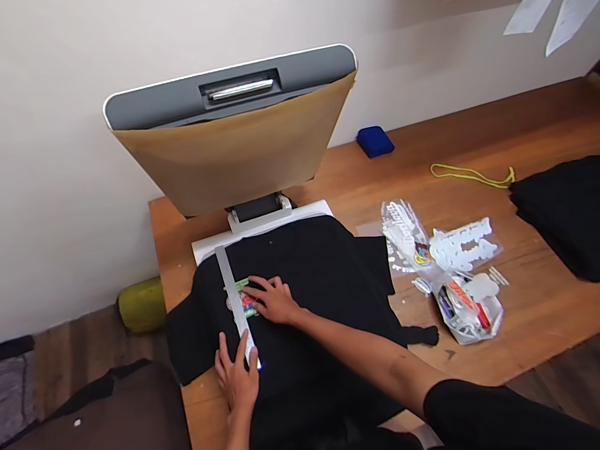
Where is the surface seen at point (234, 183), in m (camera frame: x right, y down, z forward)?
(-0.170, -0.109, 0.786)

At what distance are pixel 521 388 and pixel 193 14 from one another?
6.645 feet

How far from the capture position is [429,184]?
1.122 m

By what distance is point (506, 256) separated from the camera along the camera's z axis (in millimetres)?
955

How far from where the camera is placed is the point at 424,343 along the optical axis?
0.819 metres

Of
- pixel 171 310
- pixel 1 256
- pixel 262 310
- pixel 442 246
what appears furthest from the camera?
pixel 1 256

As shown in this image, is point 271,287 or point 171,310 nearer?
point 271,287

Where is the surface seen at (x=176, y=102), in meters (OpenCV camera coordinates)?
(-0.194, -0.192, 0.475)

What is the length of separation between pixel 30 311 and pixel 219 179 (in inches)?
61.33

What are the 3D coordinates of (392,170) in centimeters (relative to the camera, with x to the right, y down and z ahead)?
(35.2, -20.8, 114.9)

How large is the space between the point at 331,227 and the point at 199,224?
1.421 feet

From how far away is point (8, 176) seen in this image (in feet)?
4.441

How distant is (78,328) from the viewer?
1.531m

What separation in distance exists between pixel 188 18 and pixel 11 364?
70.69 inches

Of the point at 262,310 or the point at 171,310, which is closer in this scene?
the point at 262,310

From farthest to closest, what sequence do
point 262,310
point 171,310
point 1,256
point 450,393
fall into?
point 1,256
point 171,310
point 262,310
point 450,393

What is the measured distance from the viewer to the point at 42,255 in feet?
5.009

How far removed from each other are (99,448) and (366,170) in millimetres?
1173

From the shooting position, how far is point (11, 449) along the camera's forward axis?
2.512 feet

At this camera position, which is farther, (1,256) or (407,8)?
(1,256)

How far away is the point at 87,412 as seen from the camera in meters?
0.855

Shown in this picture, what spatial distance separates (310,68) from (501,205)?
3.112ft

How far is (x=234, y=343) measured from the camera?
71.0 centimetres
